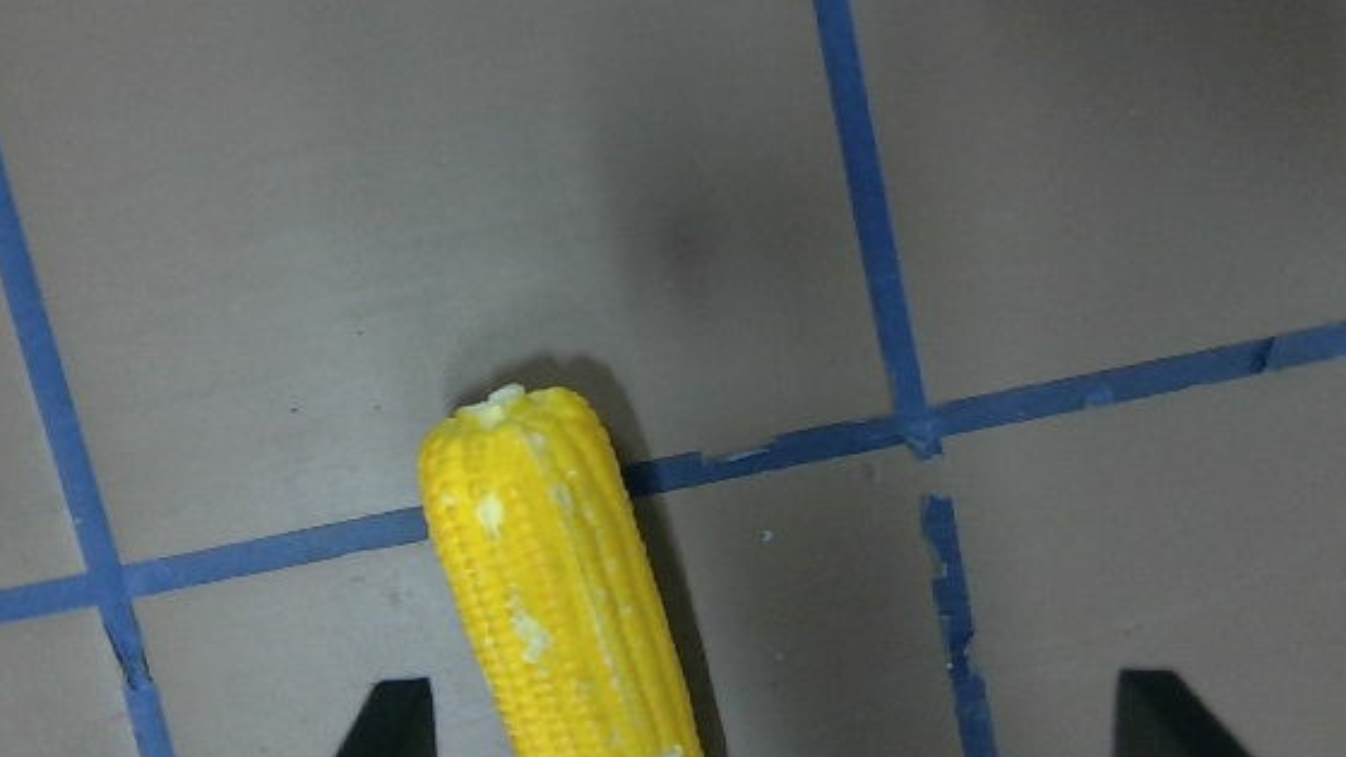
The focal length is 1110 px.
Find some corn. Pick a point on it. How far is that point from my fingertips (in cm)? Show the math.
Where the fingertips would meet: pixel (765, 702), depth ≈ 16.0 cm
Corn: pixel (532, 525), depth ≈ 27.1 cm
Forward = object depth - fingertip depth = 27.1 - 16.0 = 11.1 cm
Right of the fingertips ≈ -4.8 cm
Down from the fingertips ≈ -0.3 cm
Straight-line distance = sqrt(forward^2 + right^2 + down^2) = sqrt(11.1^2 + (-4.8)^2 + (-0.3)^2) = 12.1 cm
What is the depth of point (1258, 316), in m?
0.319
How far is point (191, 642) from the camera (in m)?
0.324
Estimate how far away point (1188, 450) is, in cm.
32.3
